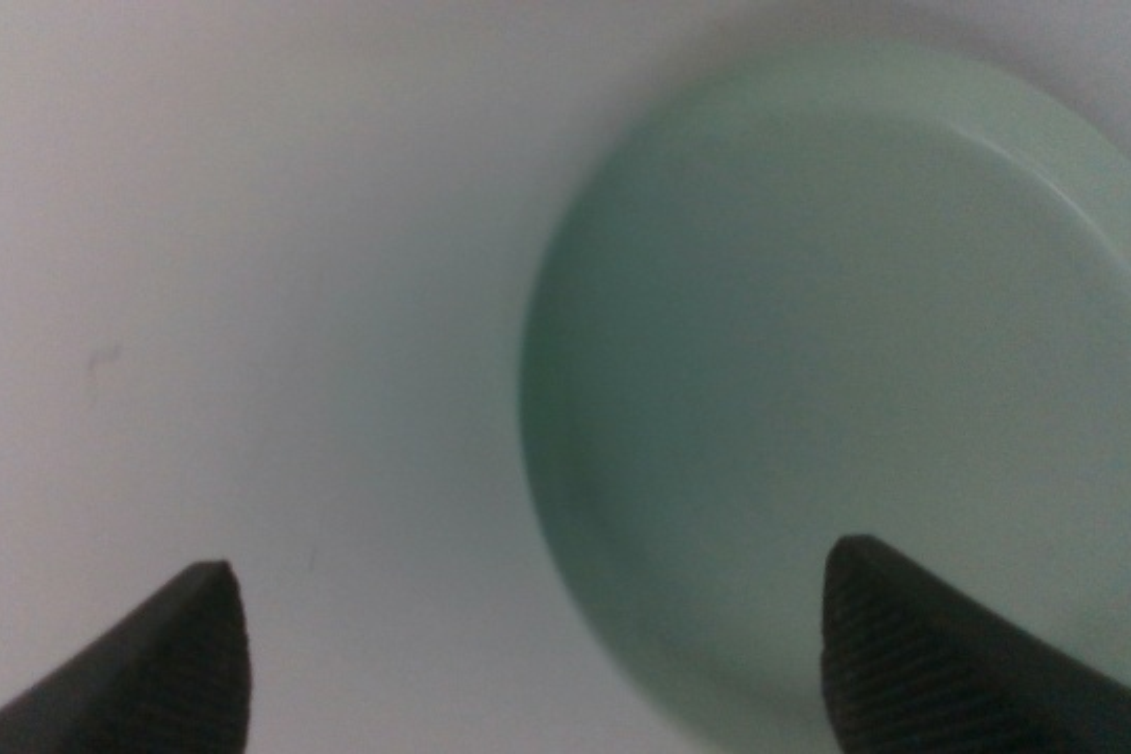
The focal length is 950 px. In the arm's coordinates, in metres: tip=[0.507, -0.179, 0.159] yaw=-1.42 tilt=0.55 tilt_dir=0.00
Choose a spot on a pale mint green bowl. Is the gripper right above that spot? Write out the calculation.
Pale mint green bowl: pixel (857, 336)
Going straight down, the gripper lands at: (491, 589)
Error right in the picture: about 0.101 m
Error up in the picture: about 0.064 m
Picture right, in the arm's axes = (cos(yaw), sin(yaw)) = (cos(-1.42), sin(-1.42)) = (0.150, -0.989)
Picture up, in the arm's axes = (-sin(yaw), cos(yaw)) = (0.989, 0.150)
Move = error right * picture right + error up * picture up = 0.101 * (0.150, -0.989) + 0.064 * (0.989, 0.150) = (0.078, -0.090) m
Target = tip + move = (0.507, -0.179) + (0.078, -0.090) = (0.585, -0.269) m
Distance to move = sqrt(0.078^2 + (-0.090)^2) = 0.119 m
Lined up (within 0.02 m)? 0.119 >= 0.02, so no
